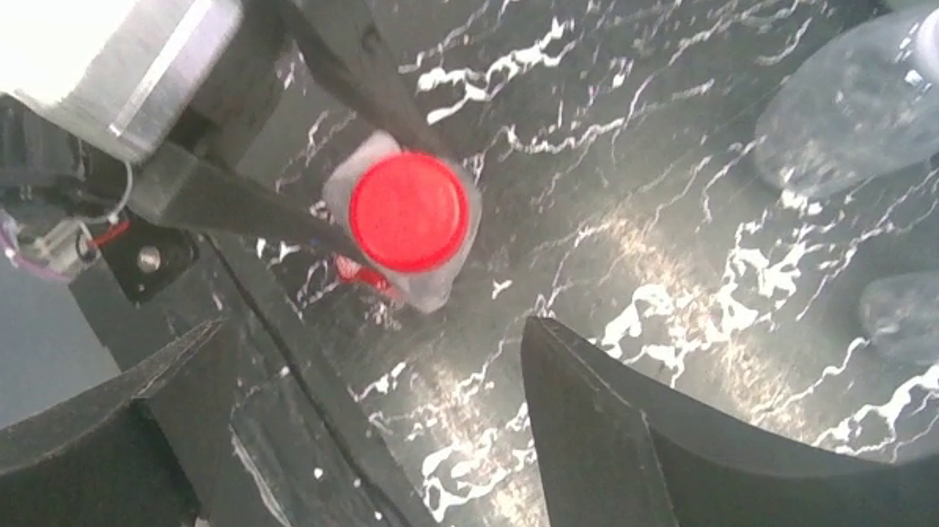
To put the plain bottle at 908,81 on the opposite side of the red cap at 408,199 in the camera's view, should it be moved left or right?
left

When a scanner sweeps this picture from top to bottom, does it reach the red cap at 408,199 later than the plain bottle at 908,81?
yes

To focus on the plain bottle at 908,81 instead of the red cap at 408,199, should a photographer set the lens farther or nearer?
farther

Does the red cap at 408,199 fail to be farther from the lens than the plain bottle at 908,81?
yes

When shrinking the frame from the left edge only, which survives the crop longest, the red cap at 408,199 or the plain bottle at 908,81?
the plain bottle

